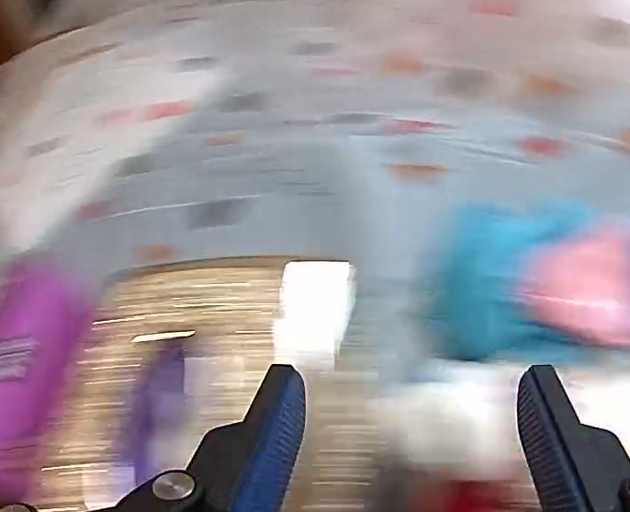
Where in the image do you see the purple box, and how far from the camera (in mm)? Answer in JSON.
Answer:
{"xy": [1, 376], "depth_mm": 212}

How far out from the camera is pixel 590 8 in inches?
15.14

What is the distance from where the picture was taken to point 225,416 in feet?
0.635

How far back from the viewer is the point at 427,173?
1.276 feet

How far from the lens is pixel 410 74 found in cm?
50.4

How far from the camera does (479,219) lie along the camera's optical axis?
0.904 ft

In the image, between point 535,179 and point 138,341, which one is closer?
point 138,341

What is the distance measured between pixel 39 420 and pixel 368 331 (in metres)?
0.180

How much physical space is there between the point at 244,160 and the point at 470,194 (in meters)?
0.199

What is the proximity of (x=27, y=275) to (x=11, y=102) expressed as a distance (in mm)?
760

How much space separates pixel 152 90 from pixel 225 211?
0.771 ft

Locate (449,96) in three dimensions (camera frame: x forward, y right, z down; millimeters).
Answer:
(462, 113, -137)

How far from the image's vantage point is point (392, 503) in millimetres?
249

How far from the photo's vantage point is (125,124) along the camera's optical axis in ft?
1.853

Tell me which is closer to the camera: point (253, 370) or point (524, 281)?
point (253, 370)

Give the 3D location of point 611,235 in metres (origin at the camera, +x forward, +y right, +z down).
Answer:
(0.229, 0.132, -0.008)

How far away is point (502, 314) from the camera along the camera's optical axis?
25.3 cm

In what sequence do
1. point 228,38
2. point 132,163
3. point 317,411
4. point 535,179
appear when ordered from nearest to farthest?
point 317,411 < point 535,179 < point 132,163 < point 228,38
